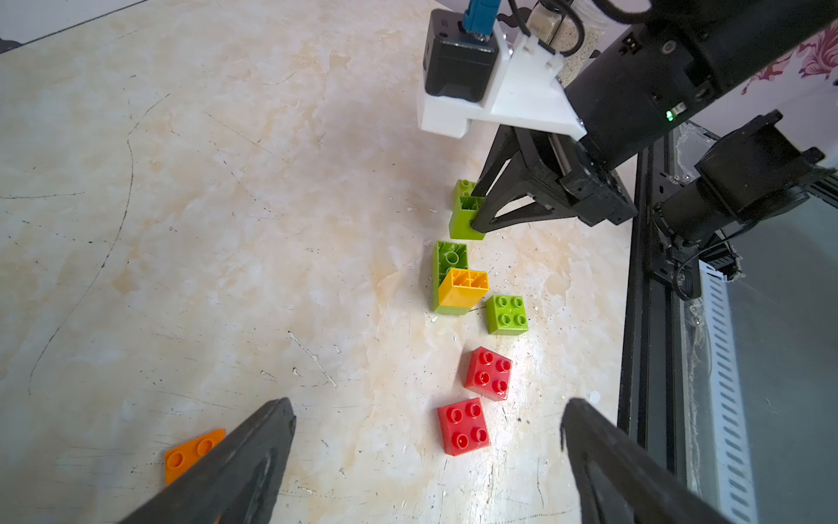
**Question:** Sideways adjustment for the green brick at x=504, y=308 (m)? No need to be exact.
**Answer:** right: 0.08m

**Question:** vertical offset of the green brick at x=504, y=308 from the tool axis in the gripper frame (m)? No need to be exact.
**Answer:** down: 0.08m

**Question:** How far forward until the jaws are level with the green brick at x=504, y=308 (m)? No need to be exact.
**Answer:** 0.16m

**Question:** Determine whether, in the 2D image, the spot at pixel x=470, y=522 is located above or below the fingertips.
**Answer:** below

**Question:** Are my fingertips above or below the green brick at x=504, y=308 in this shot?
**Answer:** below

